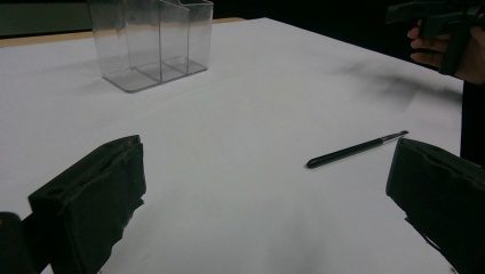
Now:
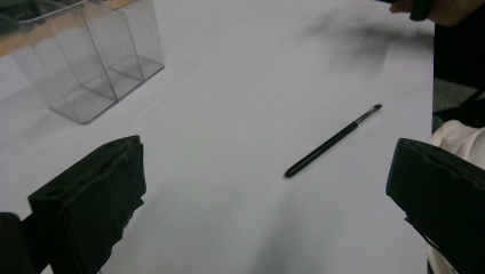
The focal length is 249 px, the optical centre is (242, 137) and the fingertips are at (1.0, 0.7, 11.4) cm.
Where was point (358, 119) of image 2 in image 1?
[384, 137]
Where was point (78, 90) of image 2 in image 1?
[132, 70]
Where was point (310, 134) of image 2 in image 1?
[334, 139]
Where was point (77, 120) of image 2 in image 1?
[123, 88]
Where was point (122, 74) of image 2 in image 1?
[170, 67]
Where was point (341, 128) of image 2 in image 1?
[366, 140]
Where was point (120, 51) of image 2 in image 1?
[174, 52]
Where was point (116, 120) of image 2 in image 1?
[156, 95]
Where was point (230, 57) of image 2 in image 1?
[266, 74]
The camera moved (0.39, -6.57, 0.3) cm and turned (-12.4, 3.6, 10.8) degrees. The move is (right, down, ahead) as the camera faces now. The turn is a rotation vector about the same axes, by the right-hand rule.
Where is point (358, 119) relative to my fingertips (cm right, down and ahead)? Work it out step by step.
In image 1: (384, 137)
Lens distortion: small
With the camera's turn undone = (384, 137) rotated by (12.4, -3.6, -10.8) degrees = (361, 58)
Disparity in y = 58 − 119 = -61 px
Pixels from centre = 58 − 137 = -79 px
Depth = (focal length × move down − pixels from centre × move ahead) / disparity = (249 × (-6.57) − (-79) × 0.3) / (-61) = (-1635.93 − (-23.7)) / (-61) = -1612.23 / (-61) = 26.4 cm
Right of the camera = (x − centre x) × depth / focal length = (358 − 242) × 26.4 / 249 = 12.3 cm
Down from the camera = (y − centre y) × depth / focal length = (119 − 137) × 26.4 / 249 = -1.9 cm
From the fingertips = (right, down, depth) − fingertips = (12.3, -1.9, 26.4) − (1.0, 0.7, 11.4) = (11.3, -2.6, 15.0) cm
If I closed now, would that point be between the fingertips? no
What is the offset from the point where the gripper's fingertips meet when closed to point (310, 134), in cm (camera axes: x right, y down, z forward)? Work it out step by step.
In image 1: (334, 139)
Lens distortion: small
With the camera's turn undone = (334, 139) rotated by (12.4, -3.6, -10.8) degrees = (313, 69)
Disparity in y = 69 − 134 = -65 px
Pixels from centre = 69 − 137 = -68 px
Depth = (focal length × move down − pixels from centre × move ahead) / disparity = (249 × (-6.57) − (-68) × 0.3) / (-65) = (-1635.93 − (-20.4)) / (-65) = -1615.53 / (-65) = 24.9 cm
Right of the camera = (x − centre x) × depth / focal length = (310 − 242) × 24.9 / 249 = 6.8 cm
Down from the camera = (y − centre y) × depth / focal length = (134 − 137) × 24.9 / 249 = -0.3 cm
From the fingertips = (right, down, depth) − fingertips = (6.8, -0.3, 24.9) − (1.0, 0.7, 11.4) = (5.8, -1.0, 13.5) cm
If I closed now, would that point be between the fingertips? no
